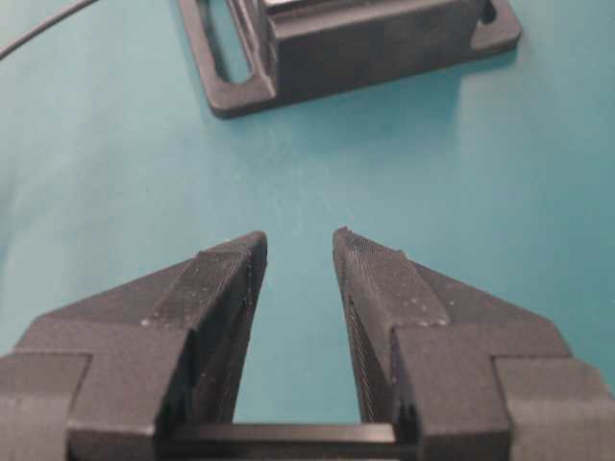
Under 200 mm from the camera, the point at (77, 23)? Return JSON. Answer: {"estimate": false}
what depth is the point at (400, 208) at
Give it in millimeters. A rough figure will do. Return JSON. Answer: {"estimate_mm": 288}
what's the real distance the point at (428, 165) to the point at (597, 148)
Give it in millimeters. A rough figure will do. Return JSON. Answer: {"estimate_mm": 78}
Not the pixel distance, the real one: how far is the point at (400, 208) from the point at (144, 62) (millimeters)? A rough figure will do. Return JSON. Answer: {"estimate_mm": 163}
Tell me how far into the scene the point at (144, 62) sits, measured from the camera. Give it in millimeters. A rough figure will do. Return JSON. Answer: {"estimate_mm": 339}
